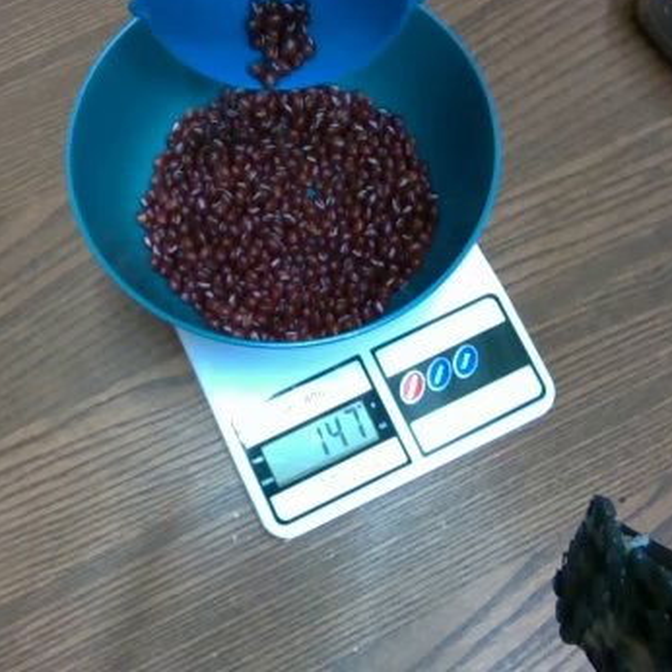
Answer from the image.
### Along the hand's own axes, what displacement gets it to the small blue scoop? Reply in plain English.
I can touch the small blue scoop with my fingertips by moving 3.6 cm left, 7.6 cm up and 22.4 cm forward.

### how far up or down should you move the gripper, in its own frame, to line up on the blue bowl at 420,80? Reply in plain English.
For the arm to point straight at the blue bowl at 420,80, its up/down shift in the gripper frame is 4.7 cm up.

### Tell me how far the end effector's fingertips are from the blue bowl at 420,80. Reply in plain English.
Measured at the fingertips, my distance to the blue bowl at 420,80 is 23.9 cm.

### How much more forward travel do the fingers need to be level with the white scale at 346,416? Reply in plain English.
Measured along the approach axis, the fingertips are short of the white scale by 17.6 cm.

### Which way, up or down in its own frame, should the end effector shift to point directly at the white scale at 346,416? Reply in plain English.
In the end effector's frame, pointing straight at the white scale at 346,416 requires the gripper to move down.

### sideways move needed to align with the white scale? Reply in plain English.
To be in line with the white scale, the fingertips should slide 3.2 cm right.

